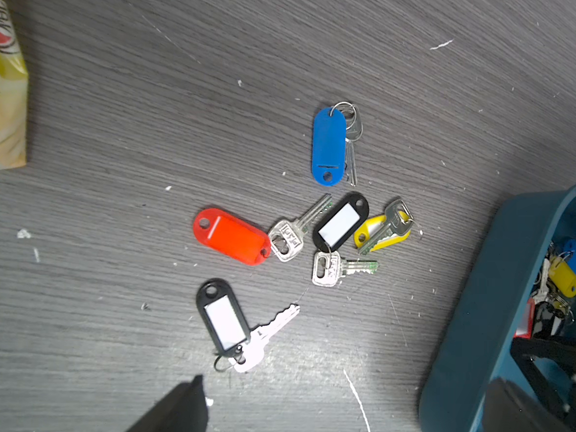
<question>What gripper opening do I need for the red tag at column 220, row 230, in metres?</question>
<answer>0.022 m</answer>
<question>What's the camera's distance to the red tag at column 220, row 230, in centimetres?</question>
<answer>20.2 cm</answer>
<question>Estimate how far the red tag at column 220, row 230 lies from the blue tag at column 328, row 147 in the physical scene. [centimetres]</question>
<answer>8.6 cm</answer>
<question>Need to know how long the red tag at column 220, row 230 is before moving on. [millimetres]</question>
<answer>50 mm</answer>
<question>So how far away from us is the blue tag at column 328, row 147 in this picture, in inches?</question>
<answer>8.7 in</answer>
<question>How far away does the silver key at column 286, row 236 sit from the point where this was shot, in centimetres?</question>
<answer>22.0 cm</answer>
